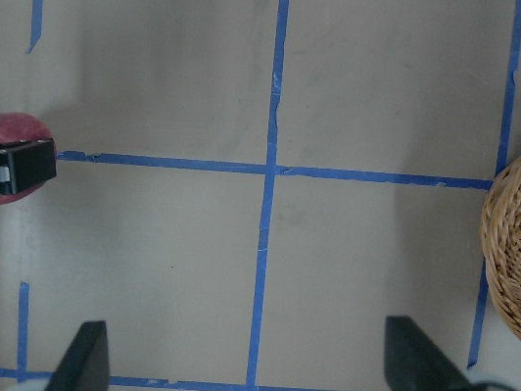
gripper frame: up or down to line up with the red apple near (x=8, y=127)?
up
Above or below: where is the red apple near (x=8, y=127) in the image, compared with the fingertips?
above
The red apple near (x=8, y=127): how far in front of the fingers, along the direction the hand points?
~23.0 centimetres
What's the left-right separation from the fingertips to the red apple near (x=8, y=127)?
18.4 centimetres left
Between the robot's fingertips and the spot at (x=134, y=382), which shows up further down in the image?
the spot at (x=134, y=382)
